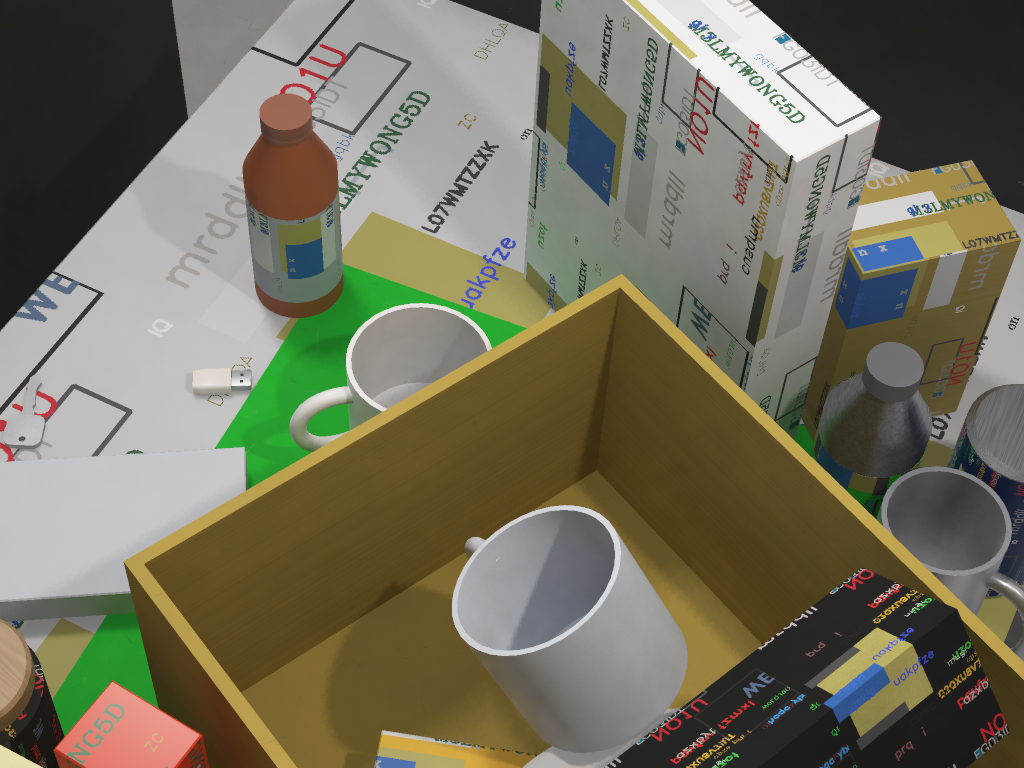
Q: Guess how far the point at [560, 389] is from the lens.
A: 1009 mm.
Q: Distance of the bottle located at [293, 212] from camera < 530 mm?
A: No.
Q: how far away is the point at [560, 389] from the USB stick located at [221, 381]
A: 236 mm.
